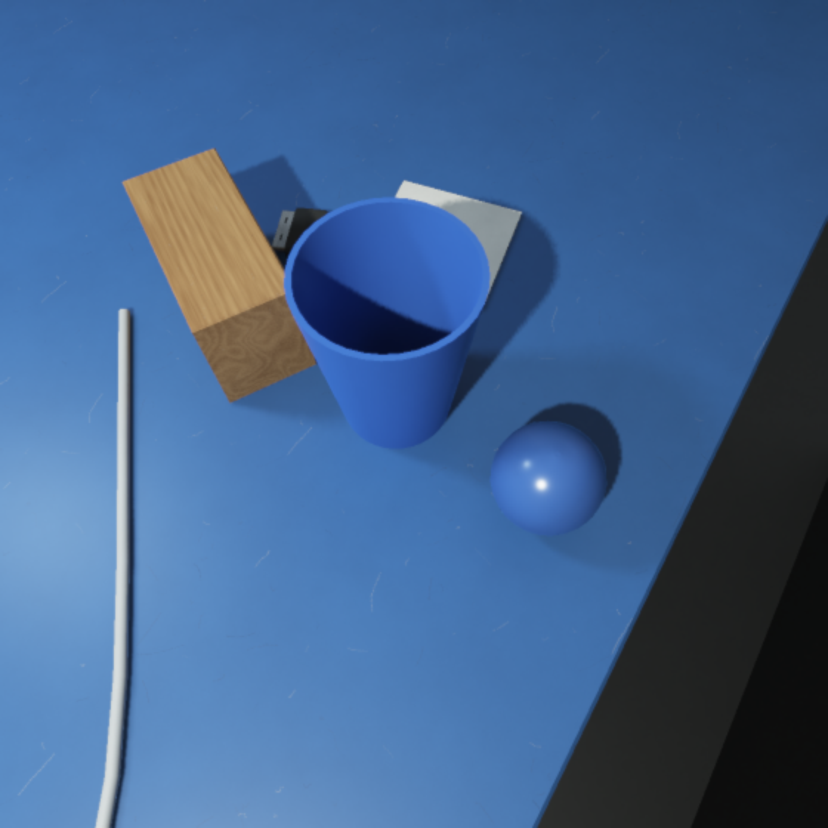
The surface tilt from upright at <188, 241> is 90 deg.
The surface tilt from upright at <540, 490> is 52 deg.
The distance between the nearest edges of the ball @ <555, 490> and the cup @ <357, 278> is 0.035 m.
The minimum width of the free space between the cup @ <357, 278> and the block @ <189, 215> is 0.014 m.
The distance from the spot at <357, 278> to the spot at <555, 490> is 0.143 m.
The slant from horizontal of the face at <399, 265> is 83 deg.
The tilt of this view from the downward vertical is 27 deg.
